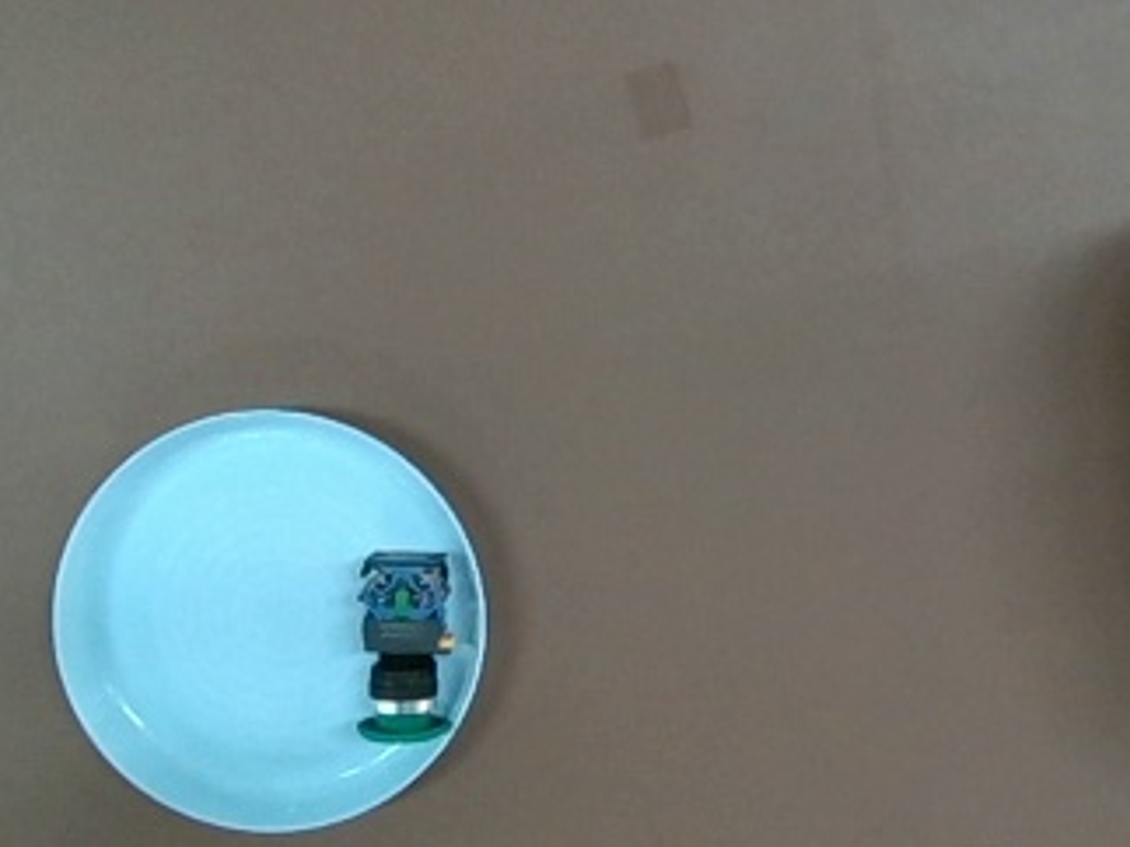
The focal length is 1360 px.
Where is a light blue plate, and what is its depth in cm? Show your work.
Position in the image: (211, 568)
Edge pixels: (54, 621), (484, 621)
Size in pixels = 484 - 54 = 430 px
Actual size ≈ 18.5 cm
Depth = focal length * actual size / size in pixels = 1360 * 18.5 / 430 = 58.5 cm
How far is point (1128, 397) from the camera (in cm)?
60.8
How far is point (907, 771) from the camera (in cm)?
61.5
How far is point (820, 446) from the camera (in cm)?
60.5
